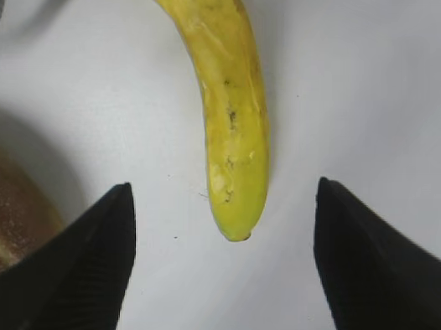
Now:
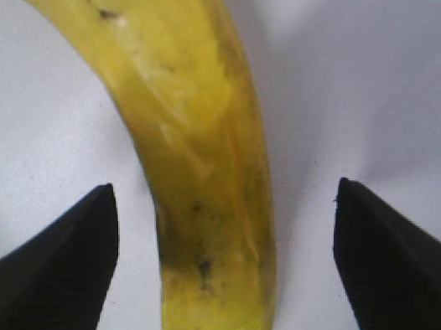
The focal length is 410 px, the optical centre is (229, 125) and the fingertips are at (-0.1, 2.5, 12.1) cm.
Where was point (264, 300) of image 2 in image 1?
[263, 135]
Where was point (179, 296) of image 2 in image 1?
[218, 138]
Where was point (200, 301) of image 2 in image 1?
[230, 137]
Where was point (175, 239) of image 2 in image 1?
[215, 102]
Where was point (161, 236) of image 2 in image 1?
[206, 103]
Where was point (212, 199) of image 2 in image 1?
[234, 76]
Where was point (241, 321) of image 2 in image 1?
[252, 146]
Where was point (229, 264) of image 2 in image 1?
[244, 113]
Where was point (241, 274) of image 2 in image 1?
[251, 119]
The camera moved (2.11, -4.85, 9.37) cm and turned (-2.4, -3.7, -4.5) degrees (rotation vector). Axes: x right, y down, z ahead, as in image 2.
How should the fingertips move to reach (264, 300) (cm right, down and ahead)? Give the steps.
Match in image 1: (263, 135)
Lens distortion: small
Without the rotation = (263, 135) rotated by (2.4, 3.7, 4.5) degrees = (290, 122)
Disparity in y = 122 − 300 = -178 px
Pixels from centre = 122 − 125 = -3 px
Depth = (focal length × move down − pixels from centre × move ahead) / disparity = (410 × (-4.85) − (-3) × 9.37) / (-178) = (-1988.5 − (-28.11)) / (-178) = -1960.39 / (-178) = 11.0 cm
Right of the camera = (x − centre x) × depth / focal length = (264 − 229) × 11.0 / 410 = 0.9 cm
Down from the camera = (y − centre y) × depth / focal length = (300 − 125) × 11.0 / 410 = 4.7 cm
Offset = (right, down, depth) − fingertips = (0.9, 4.7, 11.0) − (-0.1, 2.5, 12.1) = (1.0, 2.2, -1.1) cm
Between the fingers? maybe
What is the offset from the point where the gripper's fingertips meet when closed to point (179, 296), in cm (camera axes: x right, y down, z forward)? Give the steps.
Match in image 1: (218, 138)
Lens distortion: small
Without the rotation = (218, 138) rotated by (2.4, 3.7, 4.5) degrees = (244, 121)
Disparity in y = 121 − 296 = -175 px
Pixels from centre = 121 − 125 = -4 px
Depth = (focal length × move down − pixels from centre × move ahead) / disparity = (410 × (-4.85) − (-4) × 9.37) / (-175) = (-1988.5 − (-37.48)) / (-175) = -1951.02 / (-175) = 11.1 cm
Right of the camera = (x − centre x) × depth / focal length = (179 − 229) × 11.1 / 410 = -1.4 cm
Down from the camera = (y − centre y) × depth / focal length = (296 − 125) × 11.1 / 410 = 4.6 cm
Offset = (right, down, depth) − fingertips = (-1.4, 4.6, 11.1) − (-0.1, 2.5, 12.1) = (-1.3, 2.1, -1.0) cm
Between the fingers? maybe
